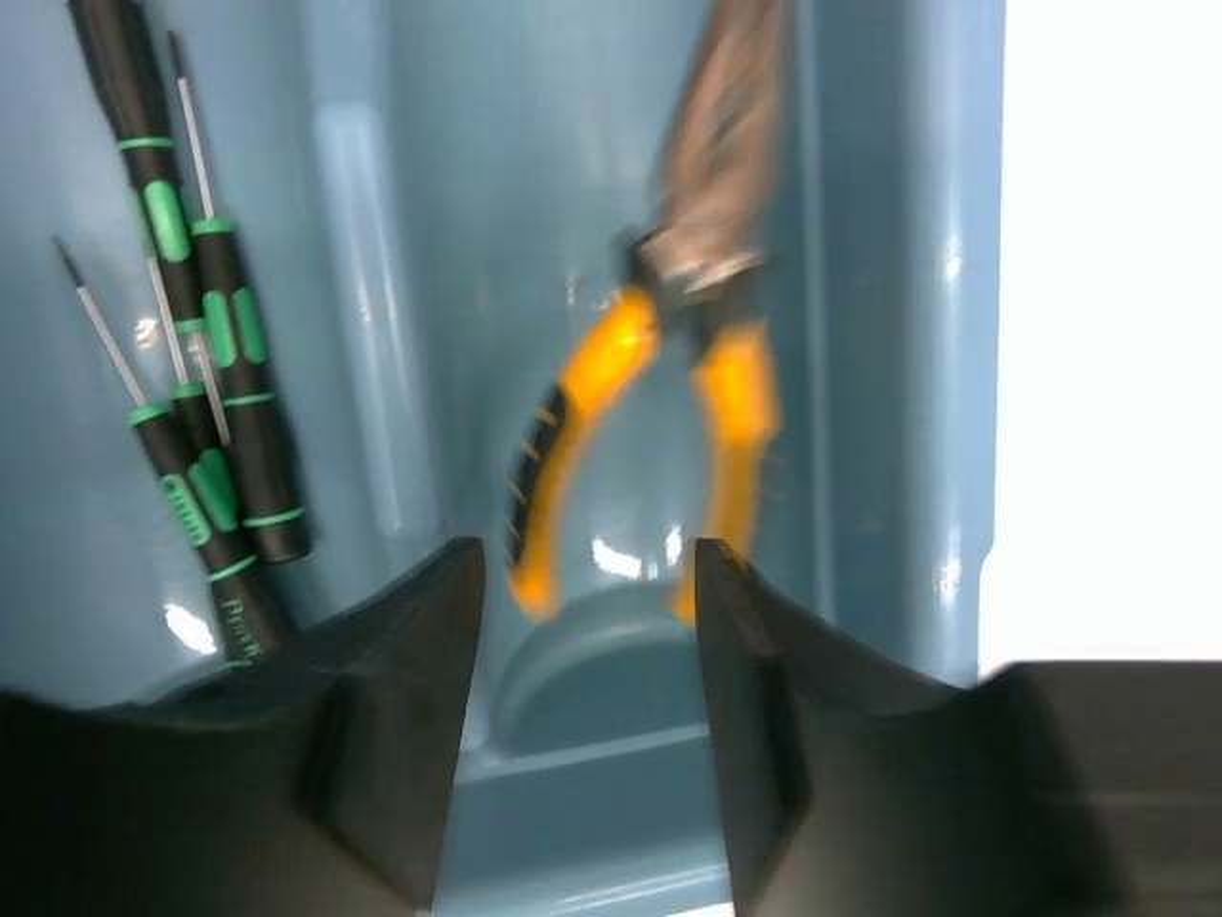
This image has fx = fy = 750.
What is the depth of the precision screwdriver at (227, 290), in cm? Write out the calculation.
Actual size ≈ 13.9 cm
Opposite edges: (176, 37), (282, 560)
Size in the image = √((282 - 176)² + (560 - 37)²) = 534 px
Depth = focal length × actual size / size in the image = 750 × 13.9 / 534 = 19.5 cm
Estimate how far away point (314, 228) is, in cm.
20.1
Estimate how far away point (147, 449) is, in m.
0.199
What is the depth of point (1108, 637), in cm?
29.9
